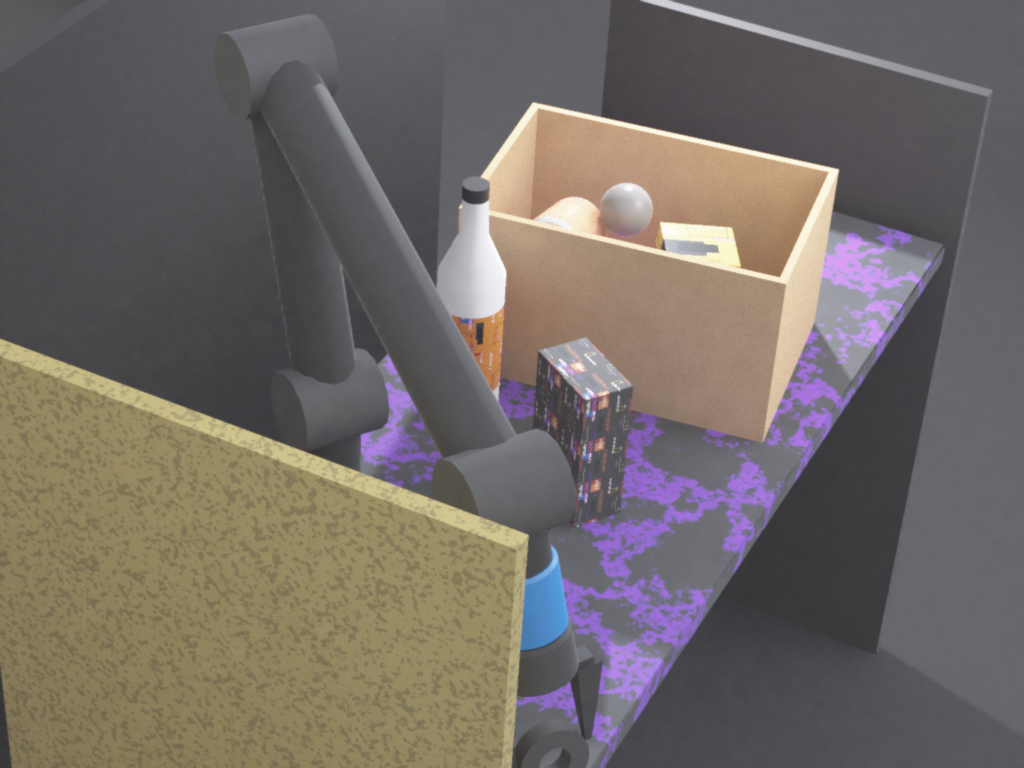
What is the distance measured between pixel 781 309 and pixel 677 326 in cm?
12.6

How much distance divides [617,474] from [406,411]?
29.5 cm

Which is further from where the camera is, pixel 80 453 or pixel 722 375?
pixel 722 375

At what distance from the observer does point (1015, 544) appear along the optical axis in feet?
12.046

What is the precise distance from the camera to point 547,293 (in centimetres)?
260.3

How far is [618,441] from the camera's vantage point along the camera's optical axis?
7.996ft

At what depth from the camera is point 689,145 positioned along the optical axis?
2.727m

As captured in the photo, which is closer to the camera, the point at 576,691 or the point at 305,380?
the point at 576,691

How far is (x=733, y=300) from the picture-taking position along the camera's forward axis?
2.523 metres

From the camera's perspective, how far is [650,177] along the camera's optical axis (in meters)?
2.770

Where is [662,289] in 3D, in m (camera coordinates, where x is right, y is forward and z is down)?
(0.168, 2.547, -0.105)

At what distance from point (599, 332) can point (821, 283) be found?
0.410 m

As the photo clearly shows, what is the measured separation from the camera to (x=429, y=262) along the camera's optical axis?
11.117ft

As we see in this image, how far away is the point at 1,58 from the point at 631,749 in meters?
1.462

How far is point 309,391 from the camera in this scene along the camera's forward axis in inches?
89.28

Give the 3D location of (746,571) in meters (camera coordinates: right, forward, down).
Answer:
(0.357, 3.479, 0.285)

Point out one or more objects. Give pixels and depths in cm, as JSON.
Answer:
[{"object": "box", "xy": [586, 423], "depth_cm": 239.6}]

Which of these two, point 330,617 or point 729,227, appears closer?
point 330,617
